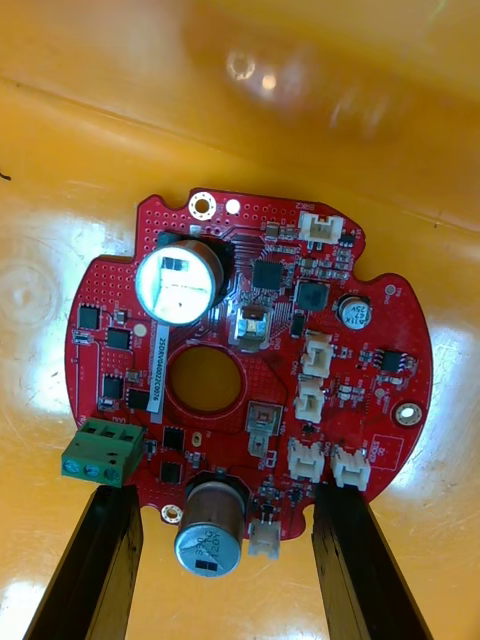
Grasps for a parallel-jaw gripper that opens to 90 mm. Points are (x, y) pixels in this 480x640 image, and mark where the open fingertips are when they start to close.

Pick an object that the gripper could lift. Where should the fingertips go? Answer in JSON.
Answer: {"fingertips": [[136, 204], [238, 345]]}

